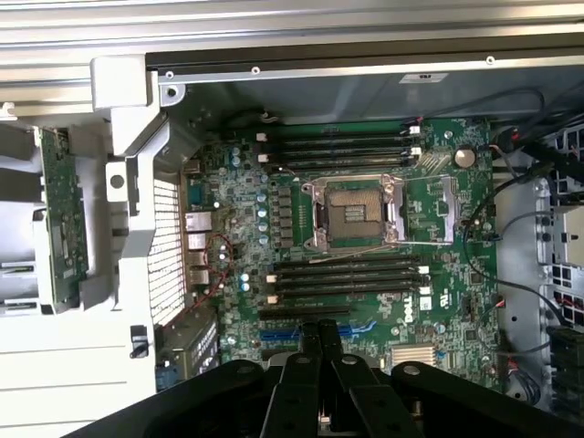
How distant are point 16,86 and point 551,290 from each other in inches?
23.36

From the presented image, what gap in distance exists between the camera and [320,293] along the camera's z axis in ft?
1.18

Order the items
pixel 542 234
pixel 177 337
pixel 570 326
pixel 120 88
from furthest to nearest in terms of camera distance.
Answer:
pixel 542 234 → pixel 570 326 → pixel 177 337 → pixel 120 88

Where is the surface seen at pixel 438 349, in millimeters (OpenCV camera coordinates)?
(149, 129, 362)

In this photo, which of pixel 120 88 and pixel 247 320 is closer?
pixel 120 88

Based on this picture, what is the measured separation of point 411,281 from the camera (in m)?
0.36

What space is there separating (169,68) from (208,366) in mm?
242

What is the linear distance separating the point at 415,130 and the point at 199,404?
0.32m

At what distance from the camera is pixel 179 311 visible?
0.31 m

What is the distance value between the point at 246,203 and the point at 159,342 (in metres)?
0.17

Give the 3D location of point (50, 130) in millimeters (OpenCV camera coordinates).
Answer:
(-207, -80, 305)

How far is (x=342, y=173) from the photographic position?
358 millimetres

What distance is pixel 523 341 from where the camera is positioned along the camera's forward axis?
371mm

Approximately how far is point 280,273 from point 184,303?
9.3cm

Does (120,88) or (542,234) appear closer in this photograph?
(120,88)

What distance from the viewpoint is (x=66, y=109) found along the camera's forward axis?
0.37 m

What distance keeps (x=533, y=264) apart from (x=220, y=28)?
40.4cm

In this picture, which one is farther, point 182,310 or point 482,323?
point 482,323

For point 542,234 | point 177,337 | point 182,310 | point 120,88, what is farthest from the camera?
point 542,234

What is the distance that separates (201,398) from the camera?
0.283 ft

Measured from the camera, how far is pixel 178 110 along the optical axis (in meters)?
0.23

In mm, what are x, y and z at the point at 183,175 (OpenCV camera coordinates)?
(-101, -45, 339)

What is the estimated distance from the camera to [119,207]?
1.240ft
